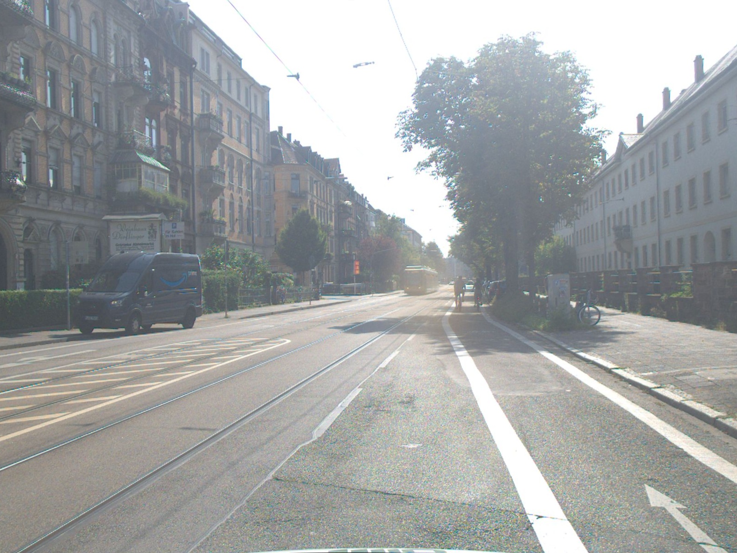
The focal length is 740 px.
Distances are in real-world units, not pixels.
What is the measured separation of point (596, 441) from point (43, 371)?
10339mm

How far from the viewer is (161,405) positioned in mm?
9398

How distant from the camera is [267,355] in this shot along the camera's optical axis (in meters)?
15.8

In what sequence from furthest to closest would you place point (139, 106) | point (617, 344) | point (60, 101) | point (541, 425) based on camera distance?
point (139, 106) > point (60, 101) > point (617, 344) > point (541, 425)

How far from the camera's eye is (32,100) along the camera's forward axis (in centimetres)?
3378

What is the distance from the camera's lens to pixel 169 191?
1674 inches

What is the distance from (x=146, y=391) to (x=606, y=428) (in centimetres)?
630

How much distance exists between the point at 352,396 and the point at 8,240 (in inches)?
1075

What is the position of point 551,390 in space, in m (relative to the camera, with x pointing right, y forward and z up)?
(2.48, 10.16, -1.47)

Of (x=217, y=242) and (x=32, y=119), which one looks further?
(x=217, y=242)

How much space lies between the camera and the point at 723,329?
18.0 metres

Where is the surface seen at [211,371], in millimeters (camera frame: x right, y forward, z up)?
(-2785, 13091, -1597)

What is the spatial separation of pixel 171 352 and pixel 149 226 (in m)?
18.7

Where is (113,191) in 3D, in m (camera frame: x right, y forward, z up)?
(-14.12, 40.77, 4.45)

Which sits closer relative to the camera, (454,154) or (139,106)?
(454,154)

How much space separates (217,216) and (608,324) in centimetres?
3886

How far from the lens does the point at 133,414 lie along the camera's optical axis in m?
8.84

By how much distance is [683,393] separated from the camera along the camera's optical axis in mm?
9773

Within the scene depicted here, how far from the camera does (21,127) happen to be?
1252 inches

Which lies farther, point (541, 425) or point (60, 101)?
point (60, 101)

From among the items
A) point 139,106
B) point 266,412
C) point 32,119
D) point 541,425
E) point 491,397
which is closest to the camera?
point 541,425

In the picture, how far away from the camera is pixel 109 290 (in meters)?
24.2

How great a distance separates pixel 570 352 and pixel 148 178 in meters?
34.8
